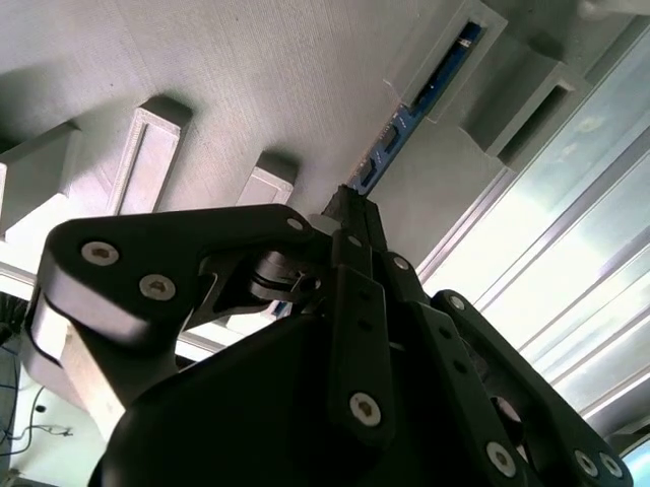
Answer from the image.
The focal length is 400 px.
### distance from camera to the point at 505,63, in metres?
0.142 metres

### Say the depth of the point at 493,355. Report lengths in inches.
4.2 inches

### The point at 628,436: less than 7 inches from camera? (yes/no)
no

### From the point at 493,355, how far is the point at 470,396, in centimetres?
3.4 centimetres

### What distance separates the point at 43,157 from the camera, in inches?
5.9 inches

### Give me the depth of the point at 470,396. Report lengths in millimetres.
78 millimetres

